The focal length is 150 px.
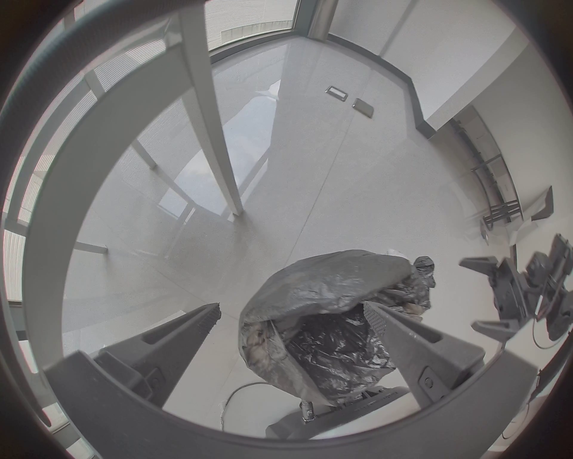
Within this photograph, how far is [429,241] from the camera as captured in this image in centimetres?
51.8

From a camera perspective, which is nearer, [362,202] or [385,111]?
[362,202]

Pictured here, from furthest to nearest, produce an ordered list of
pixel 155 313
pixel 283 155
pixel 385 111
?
1. pixel 385 111
2. pixel 283 155
3. pixel 155 313

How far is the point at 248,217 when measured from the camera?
402mm

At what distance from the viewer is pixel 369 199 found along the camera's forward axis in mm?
493

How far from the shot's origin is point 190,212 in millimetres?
373

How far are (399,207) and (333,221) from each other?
31.1cm

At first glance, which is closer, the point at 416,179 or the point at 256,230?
the point at 256,230

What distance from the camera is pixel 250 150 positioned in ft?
1.478

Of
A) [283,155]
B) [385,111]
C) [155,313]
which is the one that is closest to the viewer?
[155,313]

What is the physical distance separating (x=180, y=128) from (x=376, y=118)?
90.6 cm

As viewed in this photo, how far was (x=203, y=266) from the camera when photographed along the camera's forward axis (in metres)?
0.350

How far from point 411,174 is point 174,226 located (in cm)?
94.5

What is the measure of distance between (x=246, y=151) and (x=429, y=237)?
2.625 ft

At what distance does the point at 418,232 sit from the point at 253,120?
2.526ft

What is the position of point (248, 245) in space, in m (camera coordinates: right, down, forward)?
(-0.096, 0.038, 0.385)

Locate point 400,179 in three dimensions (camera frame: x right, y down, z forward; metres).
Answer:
(0.488, -0.219, 0.556)

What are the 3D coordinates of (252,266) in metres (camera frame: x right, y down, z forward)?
(-0.085, 0.089, 0.375)

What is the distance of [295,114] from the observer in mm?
526

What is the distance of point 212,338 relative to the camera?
31.2 centimetres

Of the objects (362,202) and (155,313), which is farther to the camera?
(362,202)

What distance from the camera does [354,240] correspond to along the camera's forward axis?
0.448 meters

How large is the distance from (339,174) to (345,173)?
26 millimetres
